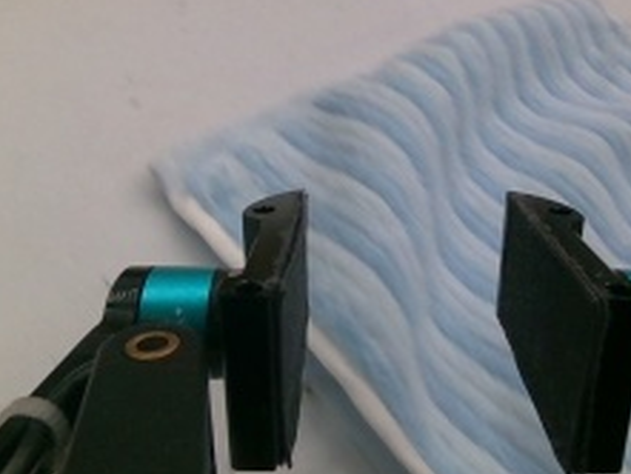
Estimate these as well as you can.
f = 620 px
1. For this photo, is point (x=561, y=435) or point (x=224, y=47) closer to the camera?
point (x=561, y=435)
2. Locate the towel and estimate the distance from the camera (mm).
(x=629, y=189), 221mm
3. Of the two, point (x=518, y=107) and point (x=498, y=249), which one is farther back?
point (x=518, y=107)
